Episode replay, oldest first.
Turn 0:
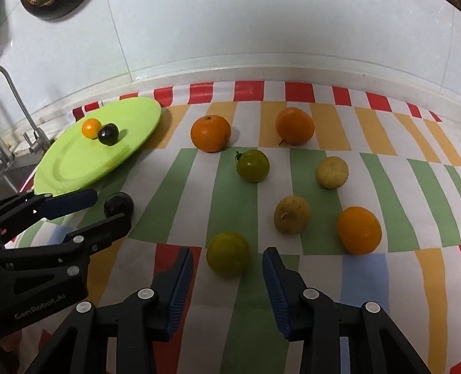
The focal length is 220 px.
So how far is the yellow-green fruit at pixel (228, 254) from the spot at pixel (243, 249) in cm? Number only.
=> 1.0
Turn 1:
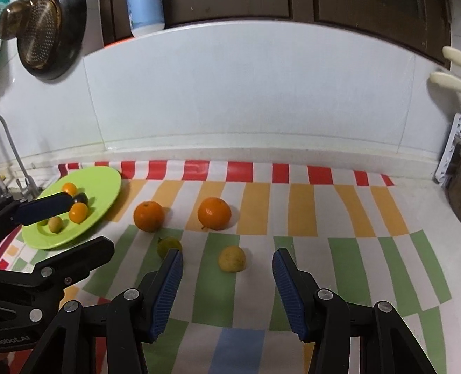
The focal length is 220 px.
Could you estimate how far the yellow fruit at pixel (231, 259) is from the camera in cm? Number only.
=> 20.2
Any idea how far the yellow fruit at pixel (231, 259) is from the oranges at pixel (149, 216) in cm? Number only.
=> 11.7
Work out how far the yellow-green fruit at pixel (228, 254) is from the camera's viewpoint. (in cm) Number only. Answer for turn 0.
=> 12.5
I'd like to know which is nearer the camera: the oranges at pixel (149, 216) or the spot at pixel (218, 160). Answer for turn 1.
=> oranges at pixel (149, 216)
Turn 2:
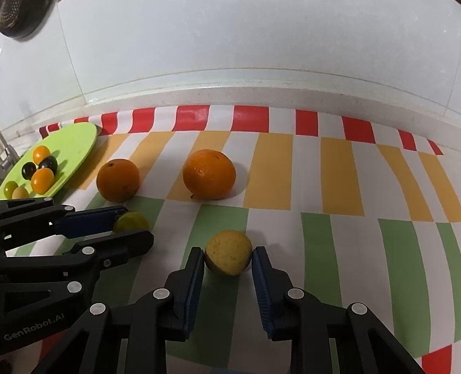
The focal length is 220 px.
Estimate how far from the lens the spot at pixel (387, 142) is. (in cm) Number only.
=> 20.9
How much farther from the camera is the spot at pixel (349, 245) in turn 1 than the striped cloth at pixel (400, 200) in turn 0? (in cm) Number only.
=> 7.0
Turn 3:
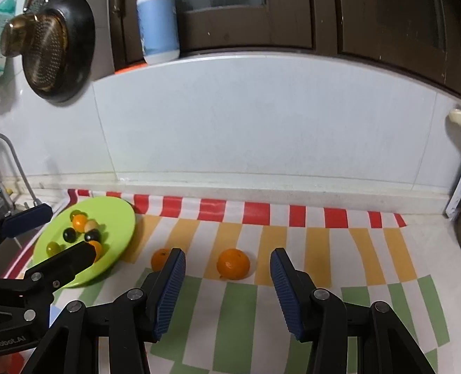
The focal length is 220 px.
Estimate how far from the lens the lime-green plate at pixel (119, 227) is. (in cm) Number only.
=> 32.1
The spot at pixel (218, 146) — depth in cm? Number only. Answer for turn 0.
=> 21.1
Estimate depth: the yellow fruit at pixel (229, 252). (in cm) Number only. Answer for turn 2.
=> 11.0
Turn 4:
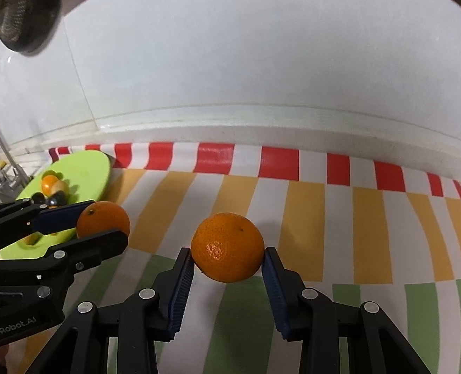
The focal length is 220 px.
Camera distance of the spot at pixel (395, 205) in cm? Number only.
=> 17.6
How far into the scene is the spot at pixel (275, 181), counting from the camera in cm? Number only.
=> 22.0
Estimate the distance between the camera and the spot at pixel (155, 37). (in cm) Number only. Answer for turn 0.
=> 26.4
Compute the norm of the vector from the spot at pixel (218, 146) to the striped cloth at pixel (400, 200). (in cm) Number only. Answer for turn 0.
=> 18.6
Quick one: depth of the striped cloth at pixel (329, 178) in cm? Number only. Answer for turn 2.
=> 18.0
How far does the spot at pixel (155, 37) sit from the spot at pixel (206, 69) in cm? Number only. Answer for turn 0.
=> 10.3
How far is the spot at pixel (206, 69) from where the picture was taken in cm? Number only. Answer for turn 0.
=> 29.7
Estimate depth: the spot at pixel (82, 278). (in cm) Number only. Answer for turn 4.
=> 15.2
